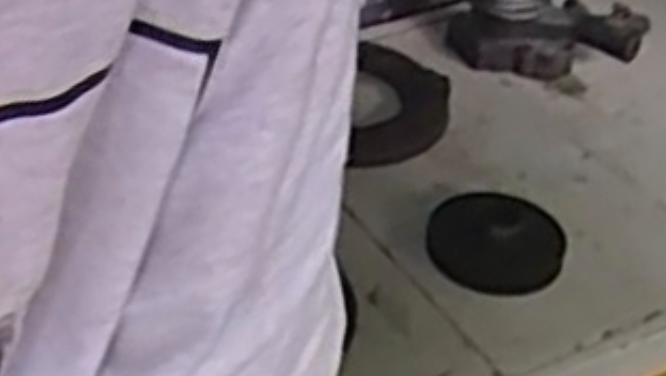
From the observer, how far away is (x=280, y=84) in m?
0.292

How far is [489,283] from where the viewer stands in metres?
1.349

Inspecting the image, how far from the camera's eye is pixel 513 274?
53.55 inches

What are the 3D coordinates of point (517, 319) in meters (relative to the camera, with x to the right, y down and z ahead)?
(0.175, 0.124, 1.290)

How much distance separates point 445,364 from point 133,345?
3.104ft

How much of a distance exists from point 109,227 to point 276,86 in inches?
1.89

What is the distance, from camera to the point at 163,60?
27.0 cm

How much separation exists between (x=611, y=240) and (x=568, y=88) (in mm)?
255

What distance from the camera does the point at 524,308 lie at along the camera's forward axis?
130.4 cm

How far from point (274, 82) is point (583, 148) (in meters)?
1.269

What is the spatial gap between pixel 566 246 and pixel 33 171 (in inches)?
45.27

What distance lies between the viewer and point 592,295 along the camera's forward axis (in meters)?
1.325

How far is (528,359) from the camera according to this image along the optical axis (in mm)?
1258

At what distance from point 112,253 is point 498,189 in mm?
1174

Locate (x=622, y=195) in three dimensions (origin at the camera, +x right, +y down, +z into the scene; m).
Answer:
(0.312, 0.007, 1.461)

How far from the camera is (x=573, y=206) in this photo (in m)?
1.443

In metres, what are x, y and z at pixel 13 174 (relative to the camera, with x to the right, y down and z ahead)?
(-0.064, -0.003, 0.263)

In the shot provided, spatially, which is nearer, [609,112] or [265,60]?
[265,60]

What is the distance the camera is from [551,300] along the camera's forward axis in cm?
132.0
